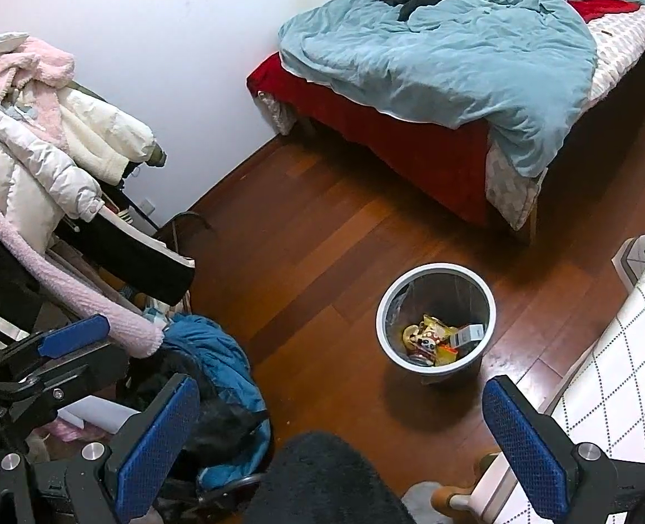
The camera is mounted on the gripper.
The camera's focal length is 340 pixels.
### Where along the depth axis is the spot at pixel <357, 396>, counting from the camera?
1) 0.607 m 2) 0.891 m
2

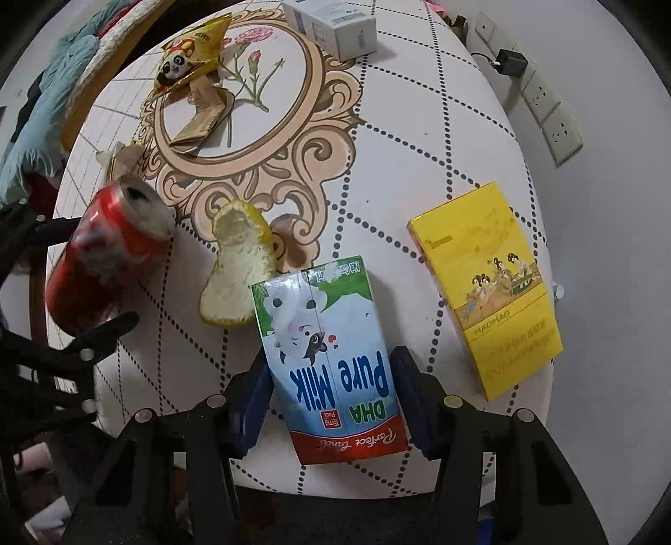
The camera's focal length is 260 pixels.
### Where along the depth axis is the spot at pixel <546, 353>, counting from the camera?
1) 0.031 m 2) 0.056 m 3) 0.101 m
3

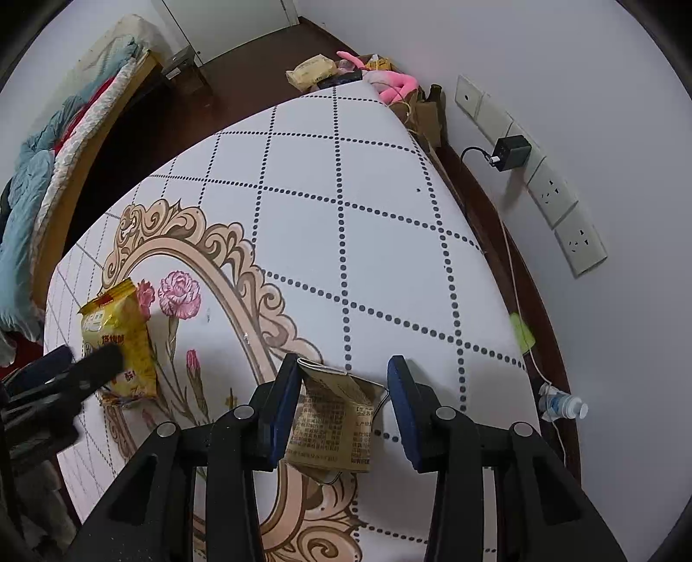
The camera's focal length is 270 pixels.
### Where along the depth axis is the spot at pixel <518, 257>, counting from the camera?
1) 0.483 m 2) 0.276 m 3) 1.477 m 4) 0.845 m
1

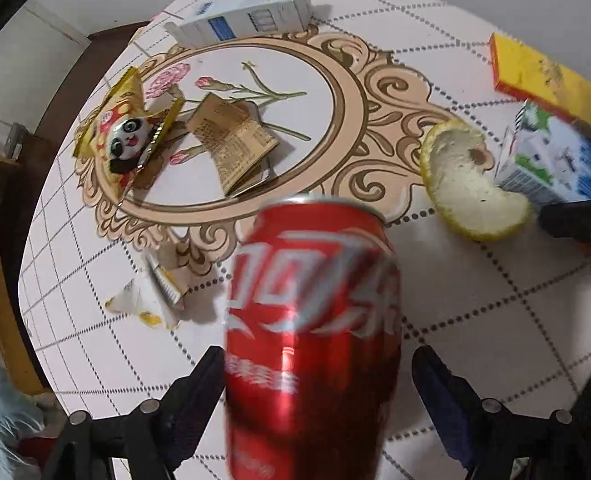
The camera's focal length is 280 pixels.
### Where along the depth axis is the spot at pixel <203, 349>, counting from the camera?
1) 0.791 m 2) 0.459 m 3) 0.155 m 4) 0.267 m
3

